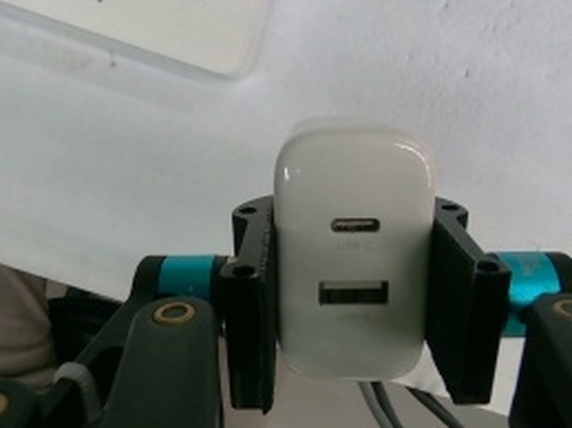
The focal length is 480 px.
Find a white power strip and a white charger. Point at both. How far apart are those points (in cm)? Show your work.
White power strip: pixel (186, 14), depth: about 19.9 cm
White charger: pixel (354, 179), depth: about 9.5 cm
Gap across the image: about 9.9 cm
Depth gap = 19.9 - 9.5 = 10.4 cm
Distance = sqrt(gap across the image^2 + depth gap^2) = sqrt(9.9^2 + 10.4^2) = 14.4 cm
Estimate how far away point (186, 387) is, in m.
0.058
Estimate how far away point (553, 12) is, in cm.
22.2
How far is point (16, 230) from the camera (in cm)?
25.6
